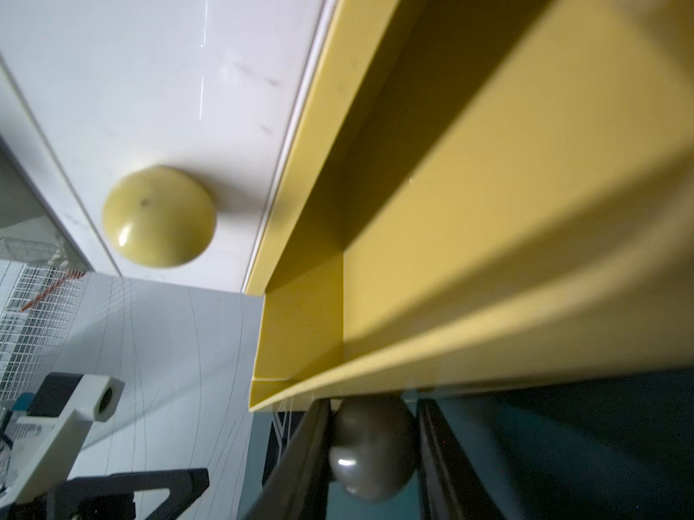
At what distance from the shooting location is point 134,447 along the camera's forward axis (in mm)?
536

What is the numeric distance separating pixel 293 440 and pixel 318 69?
83 mm

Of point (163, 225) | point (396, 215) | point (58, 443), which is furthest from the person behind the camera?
point (58, 443)

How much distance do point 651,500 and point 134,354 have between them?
70.0 cm

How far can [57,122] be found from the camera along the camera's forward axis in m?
0.076

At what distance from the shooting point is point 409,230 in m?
0.130

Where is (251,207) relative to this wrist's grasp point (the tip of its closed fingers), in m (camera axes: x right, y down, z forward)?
(-0.043, -0.068, 0.012)

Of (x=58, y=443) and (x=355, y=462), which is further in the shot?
(x=58, y=443)

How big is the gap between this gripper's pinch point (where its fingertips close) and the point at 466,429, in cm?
3.4

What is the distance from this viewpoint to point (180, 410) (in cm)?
56.6

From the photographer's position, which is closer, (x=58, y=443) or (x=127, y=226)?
(x=127, y=226)

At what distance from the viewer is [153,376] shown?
567 mm

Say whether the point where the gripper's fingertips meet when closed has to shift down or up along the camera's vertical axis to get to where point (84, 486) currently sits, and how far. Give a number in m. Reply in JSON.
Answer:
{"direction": "down", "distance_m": 0.087}

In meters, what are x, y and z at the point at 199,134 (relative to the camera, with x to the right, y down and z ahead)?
(-0.039, -0.031, 0.078)

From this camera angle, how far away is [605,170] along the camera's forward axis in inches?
2.42

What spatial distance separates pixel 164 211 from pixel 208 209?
1.3cm

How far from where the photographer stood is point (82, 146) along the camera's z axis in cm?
8.2

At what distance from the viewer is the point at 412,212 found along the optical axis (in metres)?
0.128

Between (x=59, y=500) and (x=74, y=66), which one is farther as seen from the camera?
(x=59, y=500)

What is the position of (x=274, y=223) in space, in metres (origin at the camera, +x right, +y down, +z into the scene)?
(-0.028, -0.013, 0.115)

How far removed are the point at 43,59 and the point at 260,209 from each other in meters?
0.058

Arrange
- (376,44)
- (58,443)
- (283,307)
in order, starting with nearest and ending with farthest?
(376,44) < (283,307) < (58,443)

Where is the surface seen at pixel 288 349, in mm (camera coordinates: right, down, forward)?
(-35, 50, 179)

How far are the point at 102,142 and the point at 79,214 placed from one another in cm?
4.4

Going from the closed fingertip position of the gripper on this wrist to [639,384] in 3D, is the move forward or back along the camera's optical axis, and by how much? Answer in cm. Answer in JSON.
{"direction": "back", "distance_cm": 3.2}

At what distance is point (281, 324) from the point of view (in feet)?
0.597

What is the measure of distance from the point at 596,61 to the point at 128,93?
4.25 inches
